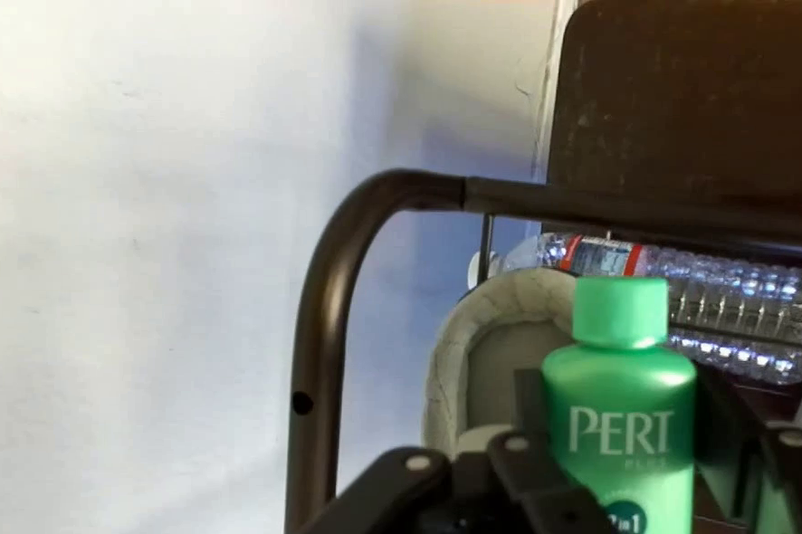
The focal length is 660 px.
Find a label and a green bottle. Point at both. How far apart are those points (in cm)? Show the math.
Label: at (597, 256), depth ~ 36.2 cm
Green bottle: at (617, 381), depth ~ 15.2 cm
Gap across the image ~ 5.8 cm
Depth gap = 36.2 - 15.2 = 21.0 cm
Distance = sqrt(gap across the image**2 + depth gap**2) = sqrt(5.8**2 + 21.0**2) = 21.8 cm
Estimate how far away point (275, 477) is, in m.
0.698
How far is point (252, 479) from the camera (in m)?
0.662
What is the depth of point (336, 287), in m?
0.185
